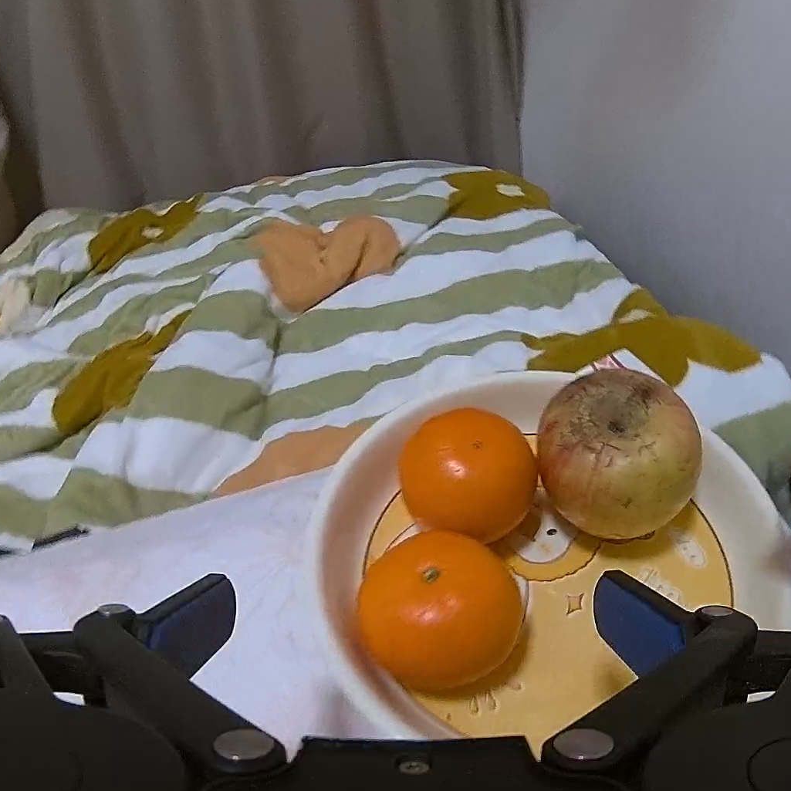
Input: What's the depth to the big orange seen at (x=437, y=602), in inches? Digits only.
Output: 7.2
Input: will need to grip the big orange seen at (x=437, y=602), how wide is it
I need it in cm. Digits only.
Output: 5.5
